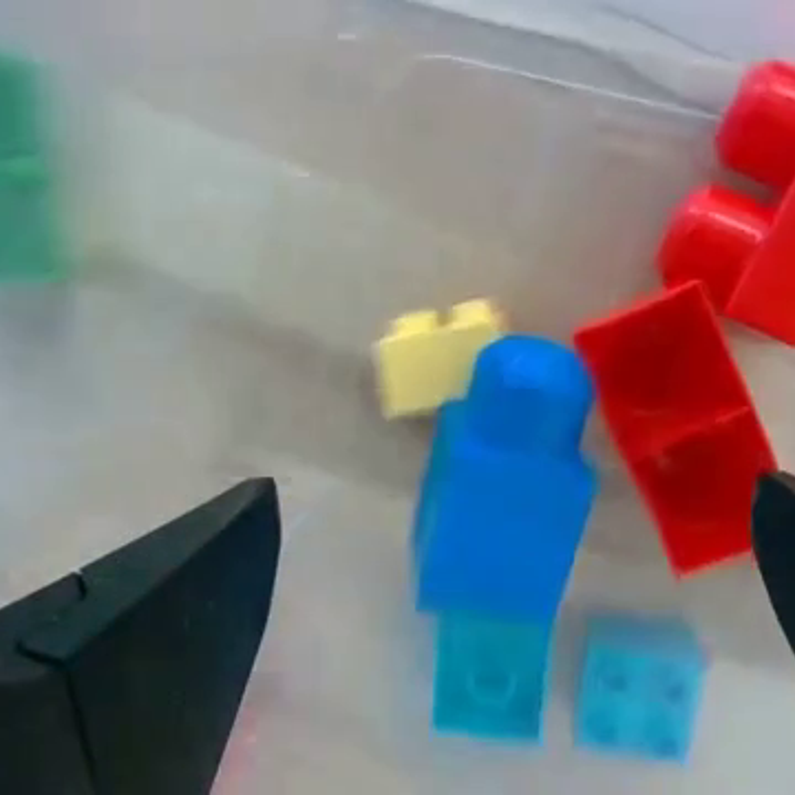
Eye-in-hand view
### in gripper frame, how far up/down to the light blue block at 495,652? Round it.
Down by 8 cm.

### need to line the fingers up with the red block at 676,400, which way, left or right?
Right.

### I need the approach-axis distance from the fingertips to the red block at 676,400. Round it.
6 cm.

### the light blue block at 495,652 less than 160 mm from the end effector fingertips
Yes.

